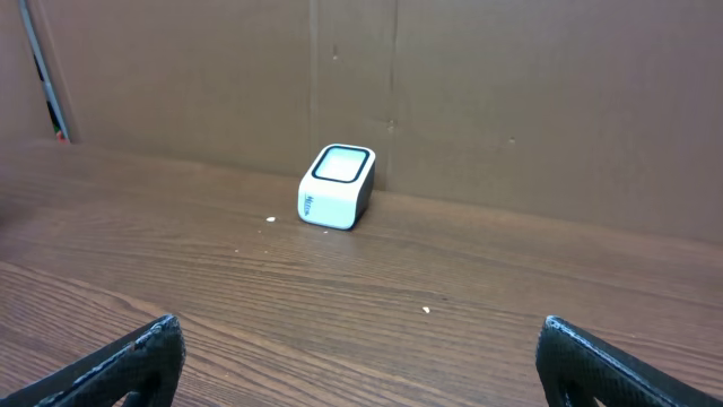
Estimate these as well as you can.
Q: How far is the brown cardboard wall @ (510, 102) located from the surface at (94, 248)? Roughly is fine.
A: 61 cm
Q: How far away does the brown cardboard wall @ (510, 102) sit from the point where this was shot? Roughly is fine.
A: 54 cm
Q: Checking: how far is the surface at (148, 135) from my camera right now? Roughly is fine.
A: 82 cm
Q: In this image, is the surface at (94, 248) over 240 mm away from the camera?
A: yep
